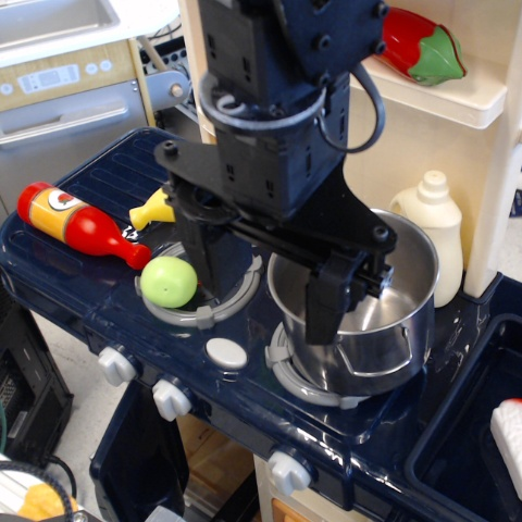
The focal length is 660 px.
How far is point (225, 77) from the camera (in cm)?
20.1
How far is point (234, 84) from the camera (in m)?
0.199
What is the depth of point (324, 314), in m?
0.253
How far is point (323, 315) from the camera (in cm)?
25.4
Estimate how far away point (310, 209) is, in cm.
23.7
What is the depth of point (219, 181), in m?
0.245
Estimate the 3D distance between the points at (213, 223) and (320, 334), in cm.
6.2
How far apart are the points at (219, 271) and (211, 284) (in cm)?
0.7
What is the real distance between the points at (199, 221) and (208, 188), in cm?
1.8
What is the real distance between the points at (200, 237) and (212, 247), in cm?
1.2
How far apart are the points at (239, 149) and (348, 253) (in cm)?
5.3
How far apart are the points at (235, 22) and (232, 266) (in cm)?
13.4
